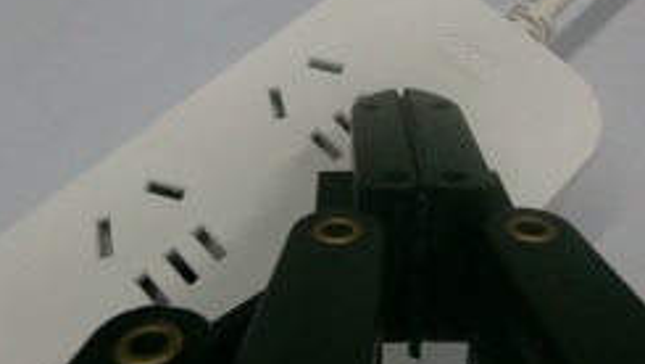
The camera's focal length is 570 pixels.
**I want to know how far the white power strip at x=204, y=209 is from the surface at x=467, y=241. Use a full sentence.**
The distance of the white power strip at x=204, y=209 from the surface at x=467, y=241 is about 5.0 cm.

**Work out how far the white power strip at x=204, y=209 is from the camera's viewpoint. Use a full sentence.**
The distance between the lens and the white power strip at x=204, y=209 is 10.8 cm.

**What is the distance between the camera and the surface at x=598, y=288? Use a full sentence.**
The distance from the camera to the surface at x=598, y=288 comes out to 6.5 cm.

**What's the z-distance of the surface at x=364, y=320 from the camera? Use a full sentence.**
The surface at x=364, y=320 appears at a camera distance of 6.2 cm.

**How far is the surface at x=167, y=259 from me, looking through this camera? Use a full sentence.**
Seen from the camera, the surface at x=167, y=259 lies at a depth of 10.5 cm.

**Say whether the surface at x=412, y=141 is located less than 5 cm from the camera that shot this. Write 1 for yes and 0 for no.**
0

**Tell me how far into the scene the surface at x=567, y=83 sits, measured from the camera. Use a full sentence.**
From the lens, the surface at x=567, y=83 is about 12.1 cm away.

